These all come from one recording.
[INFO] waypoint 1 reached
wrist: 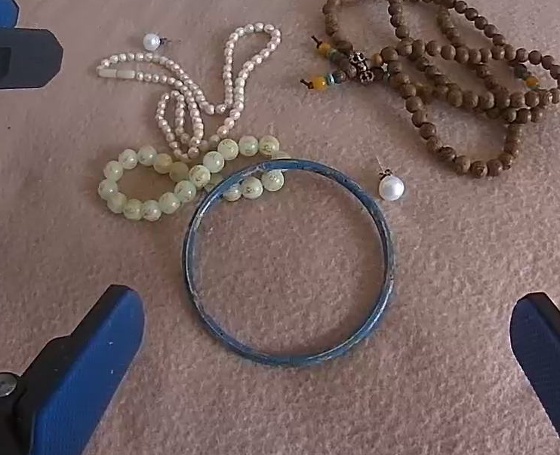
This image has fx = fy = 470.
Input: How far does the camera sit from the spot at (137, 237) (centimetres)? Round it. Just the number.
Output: 16
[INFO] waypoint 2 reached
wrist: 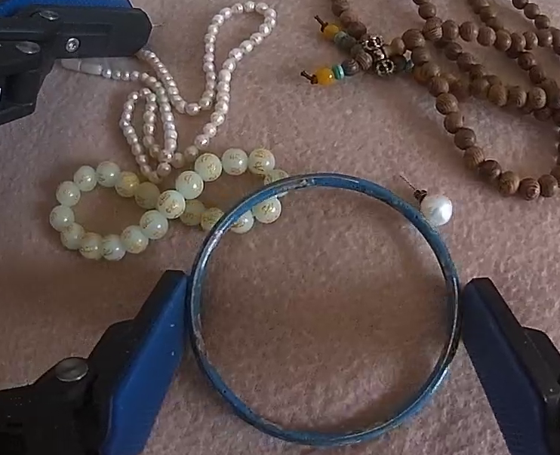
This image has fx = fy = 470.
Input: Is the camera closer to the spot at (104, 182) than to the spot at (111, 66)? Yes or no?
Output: yes
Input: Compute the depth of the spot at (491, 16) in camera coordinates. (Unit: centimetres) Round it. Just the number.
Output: 15
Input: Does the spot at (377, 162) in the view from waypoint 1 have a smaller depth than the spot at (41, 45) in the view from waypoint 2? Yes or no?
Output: no
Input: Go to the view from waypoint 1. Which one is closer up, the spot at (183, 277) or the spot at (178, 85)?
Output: spot at (183, 277)
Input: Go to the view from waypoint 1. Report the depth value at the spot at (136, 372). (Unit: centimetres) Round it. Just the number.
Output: 14
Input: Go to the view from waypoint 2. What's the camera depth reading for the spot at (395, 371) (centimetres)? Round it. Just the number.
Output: 11
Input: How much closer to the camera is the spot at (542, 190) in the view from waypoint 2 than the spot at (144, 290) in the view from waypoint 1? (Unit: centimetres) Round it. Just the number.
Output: 3
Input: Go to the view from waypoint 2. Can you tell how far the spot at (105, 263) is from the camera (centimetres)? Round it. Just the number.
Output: 13
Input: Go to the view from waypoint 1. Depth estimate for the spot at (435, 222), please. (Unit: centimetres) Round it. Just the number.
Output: 16
